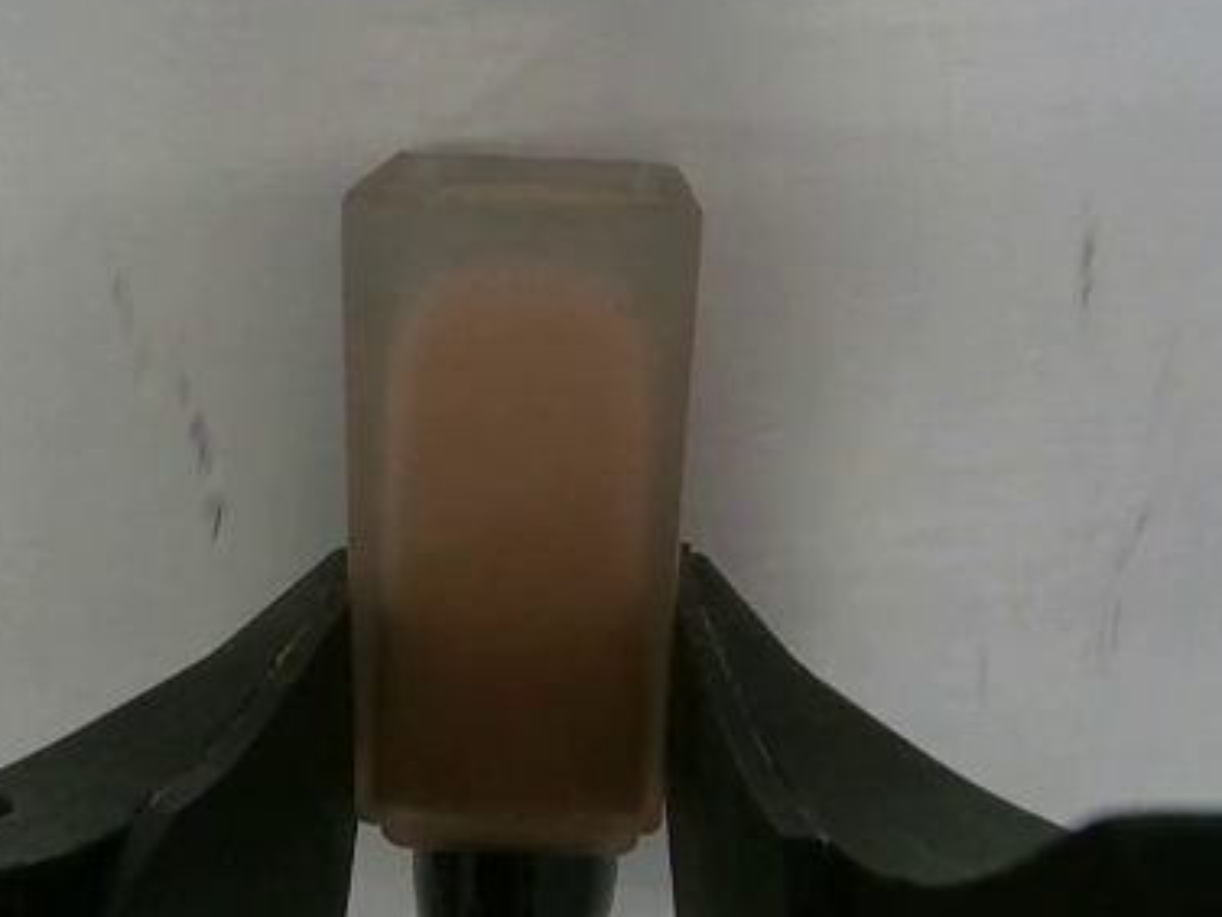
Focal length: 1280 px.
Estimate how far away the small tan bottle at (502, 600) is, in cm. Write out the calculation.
Physical size ≈ 3.1 cm
Endpoints: (350, 592), (675, 610)
Apparent size = √((675 - 350)² + (610 - 592)²) = 325 px
Depth = focal length × physical size / apparent size = 1280 × 3.1 / 325 = 12.2 cm
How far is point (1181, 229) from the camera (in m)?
0.14
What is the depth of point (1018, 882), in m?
0.04
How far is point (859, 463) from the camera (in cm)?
15.1
